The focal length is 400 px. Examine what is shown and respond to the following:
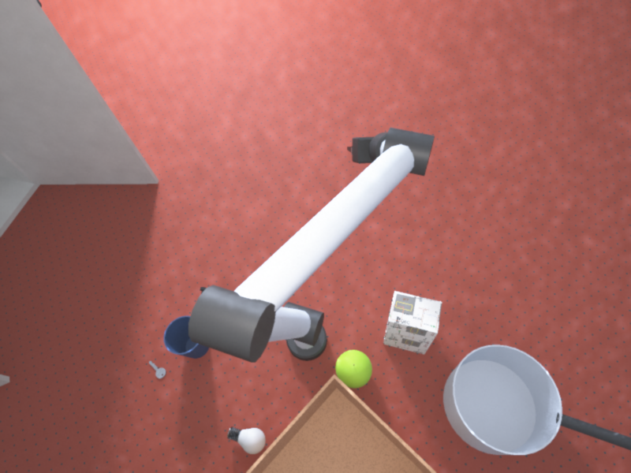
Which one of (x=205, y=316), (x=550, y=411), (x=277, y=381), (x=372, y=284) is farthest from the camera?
(x=372, y=284)

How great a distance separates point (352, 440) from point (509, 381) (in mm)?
373

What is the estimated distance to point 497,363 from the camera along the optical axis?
3.016 feet

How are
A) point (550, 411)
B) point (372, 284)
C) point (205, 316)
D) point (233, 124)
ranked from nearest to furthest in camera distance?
1. point (205, 316)
2. point (550, 411)
3. point (372, 284)
4. point (233, 124)

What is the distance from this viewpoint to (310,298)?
1.039 metres

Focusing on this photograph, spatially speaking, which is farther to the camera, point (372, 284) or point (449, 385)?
point (372, 284)

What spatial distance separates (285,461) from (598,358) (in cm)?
73.0

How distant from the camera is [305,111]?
1.373 meters

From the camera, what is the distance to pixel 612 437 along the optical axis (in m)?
0.723

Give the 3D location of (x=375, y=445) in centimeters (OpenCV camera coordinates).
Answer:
(12.7, 44.4, 86.0)

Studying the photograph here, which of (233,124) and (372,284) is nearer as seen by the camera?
(372,284)

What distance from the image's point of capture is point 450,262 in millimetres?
1055

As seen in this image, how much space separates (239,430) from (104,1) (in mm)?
1925

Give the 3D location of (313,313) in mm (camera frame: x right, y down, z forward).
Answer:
(-4, 160, 843)

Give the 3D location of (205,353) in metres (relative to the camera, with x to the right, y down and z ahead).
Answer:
(-0.268, 0.286, 0.987)

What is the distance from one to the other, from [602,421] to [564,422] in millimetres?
174

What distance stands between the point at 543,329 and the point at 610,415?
206 millimetres

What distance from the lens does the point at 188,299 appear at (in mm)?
1065

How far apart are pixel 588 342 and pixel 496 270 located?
249mm

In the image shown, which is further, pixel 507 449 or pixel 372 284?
pixel 372 284

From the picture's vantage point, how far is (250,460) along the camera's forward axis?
0.868m

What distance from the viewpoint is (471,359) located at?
910mm

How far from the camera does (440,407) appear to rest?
88.8 centimetres
